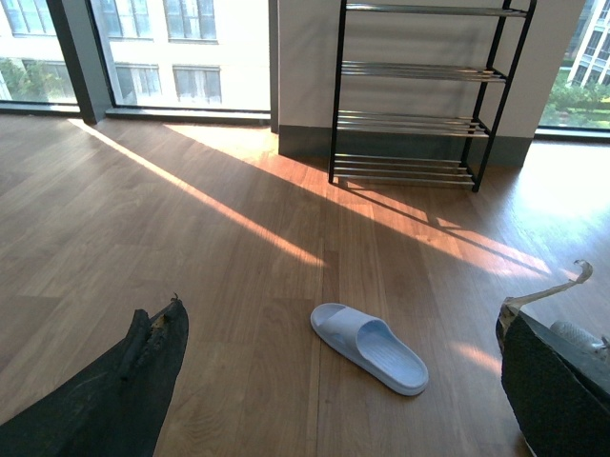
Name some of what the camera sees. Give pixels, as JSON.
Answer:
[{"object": "rack", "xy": [419, 96]}]

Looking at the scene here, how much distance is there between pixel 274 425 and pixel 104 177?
102.7 cm

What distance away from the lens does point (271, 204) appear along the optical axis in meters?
1.116

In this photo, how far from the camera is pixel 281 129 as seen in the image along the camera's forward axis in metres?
1.378

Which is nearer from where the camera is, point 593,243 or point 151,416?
point 151,416

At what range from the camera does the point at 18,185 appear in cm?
119.0

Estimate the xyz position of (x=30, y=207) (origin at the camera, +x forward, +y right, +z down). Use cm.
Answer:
(107.9, -78.7, -7.7)

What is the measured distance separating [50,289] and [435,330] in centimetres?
79.8

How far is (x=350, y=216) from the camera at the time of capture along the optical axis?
1072 mm

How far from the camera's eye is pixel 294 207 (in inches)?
43.68

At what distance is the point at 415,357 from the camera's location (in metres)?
0.659

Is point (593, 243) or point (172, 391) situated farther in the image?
point (593, 243)

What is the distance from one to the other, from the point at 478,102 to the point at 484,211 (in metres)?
0.429

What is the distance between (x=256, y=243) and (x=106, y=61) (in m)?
1.293

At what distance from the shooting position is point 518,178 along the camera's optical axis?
4.375 feet

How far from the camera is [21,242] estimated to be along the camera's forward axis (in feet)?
3.084

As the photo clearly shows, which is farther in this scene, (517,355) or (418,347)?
(418,347)

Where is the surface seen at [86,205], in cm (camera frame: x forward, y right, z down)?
(109.6, -63.4, -8.3)
